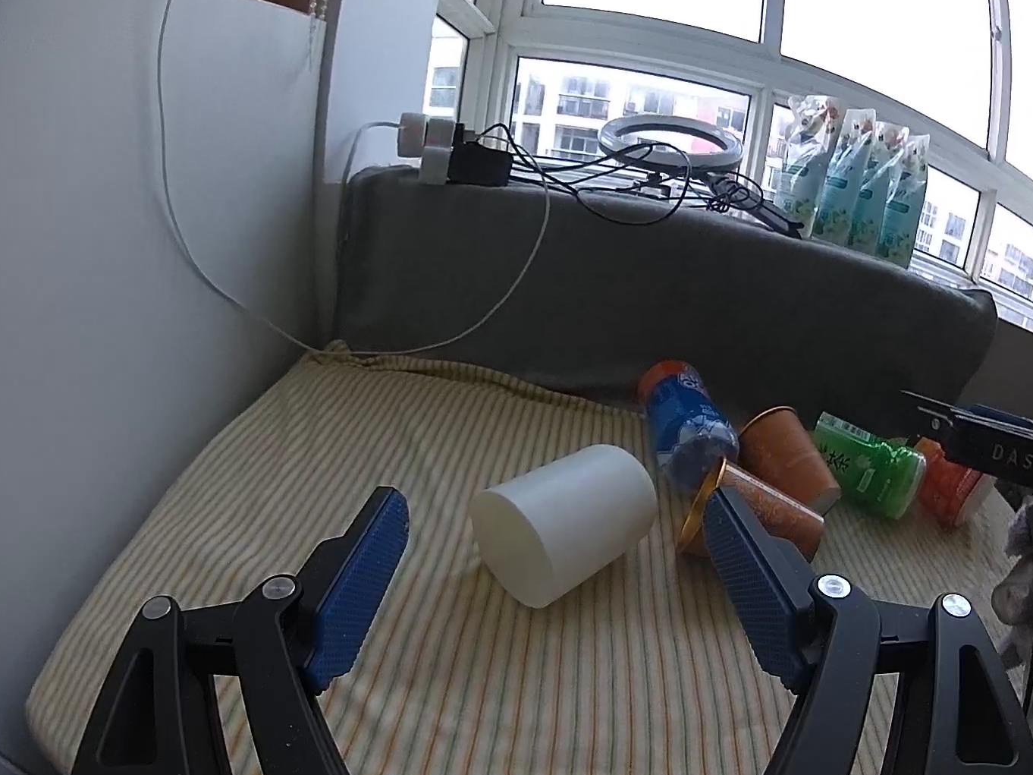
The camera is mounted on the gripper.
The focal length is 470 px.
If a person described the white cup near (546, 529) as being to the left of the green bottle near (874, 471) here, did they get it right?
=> Yes.
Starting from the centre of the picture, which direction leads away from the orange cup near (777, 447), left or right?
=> Left.
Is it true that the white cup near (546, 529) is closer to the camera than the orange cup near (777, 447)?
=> Yes.
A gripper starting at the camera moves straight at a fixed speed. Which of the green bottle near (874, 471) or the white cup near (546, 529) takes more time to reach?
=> The green bottle.
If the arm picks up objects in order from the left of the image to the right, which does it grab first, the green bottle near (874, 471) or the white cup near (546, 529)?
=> The white cup.
